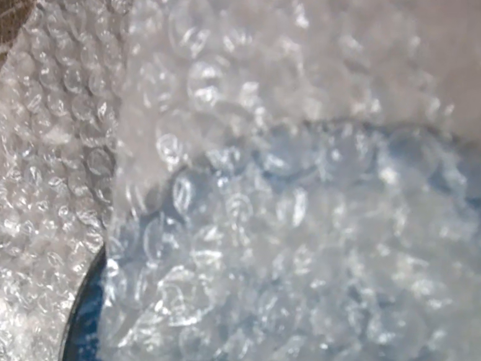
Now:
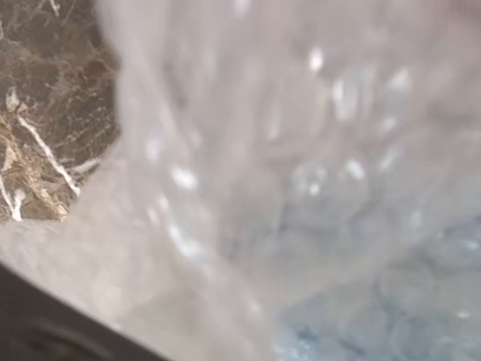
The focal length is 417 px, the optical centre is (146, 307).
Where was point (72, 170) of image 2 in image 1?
out of view
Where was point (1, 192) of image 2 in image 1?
out of view
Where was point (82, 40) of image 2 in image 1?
out of view
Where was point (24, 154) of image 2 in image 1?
out of view
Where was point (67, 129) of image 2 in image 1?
out of view
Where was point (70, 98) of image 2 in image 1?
out of view
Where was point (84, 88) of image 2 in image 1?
out of view
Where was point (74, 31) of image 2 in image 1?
out of view
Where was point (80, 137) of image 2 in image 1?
out of view
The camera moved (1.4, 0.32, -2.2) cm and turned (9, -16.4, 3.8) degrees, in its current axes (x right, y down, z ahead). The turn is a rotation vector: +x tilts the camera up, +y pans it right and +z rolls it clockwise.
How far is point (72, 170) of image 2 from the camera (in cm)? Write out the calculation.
In image 1: out of view, so can't triangulate
Estimated depth: about 23.1 cm
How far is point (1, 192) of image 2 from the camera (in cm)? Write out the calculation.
In image 1: out of view, so can't triangulate
Estimated depth: about 27.0 cm
